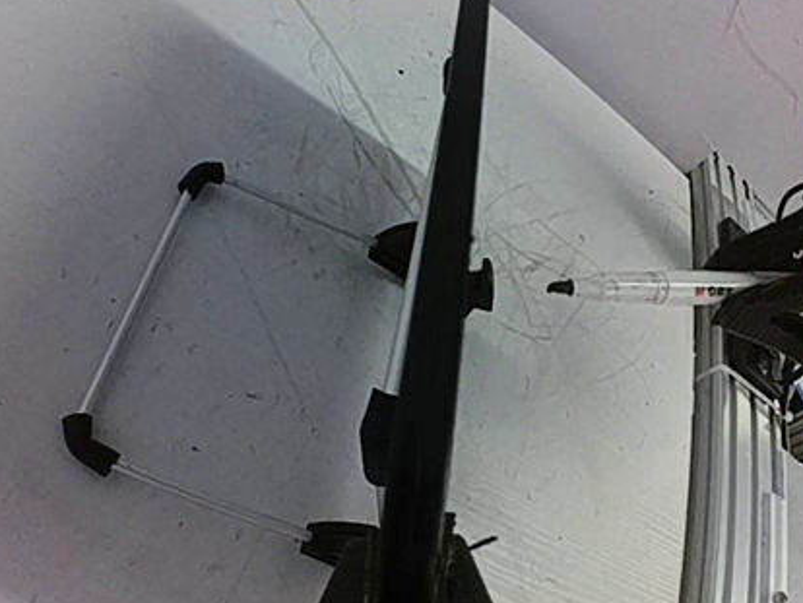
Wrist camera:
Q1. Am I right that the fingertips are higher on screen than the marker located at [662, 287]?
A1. no

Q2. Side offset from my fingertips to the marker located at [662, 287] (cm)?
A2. right: 7.1 cm

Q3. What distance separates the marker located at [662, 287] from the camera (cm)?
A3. 17.9 cm

